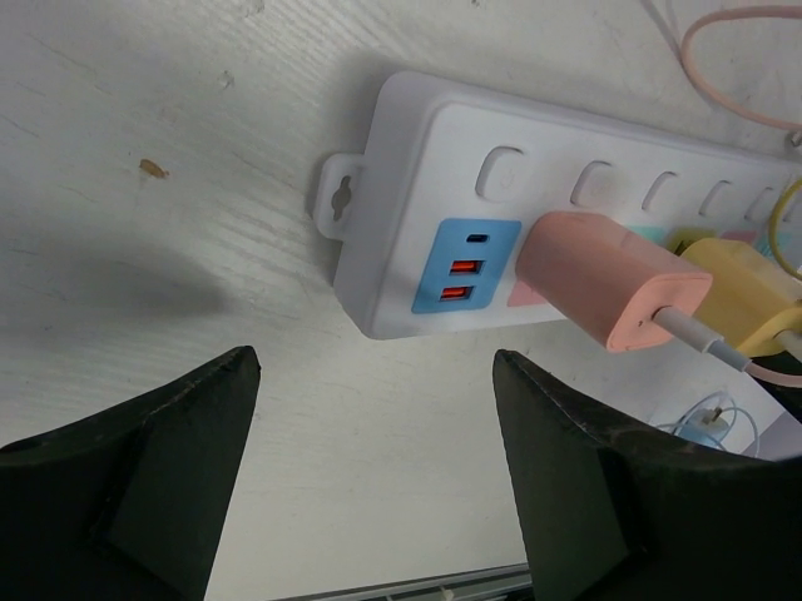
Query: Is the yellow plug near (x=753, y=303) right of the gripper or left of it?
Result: Right
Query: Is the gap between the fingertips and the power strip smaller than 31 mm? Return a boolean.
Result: False
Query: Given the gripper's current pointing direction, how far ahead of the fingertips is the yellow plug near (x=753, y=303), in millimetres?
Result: 34 mm
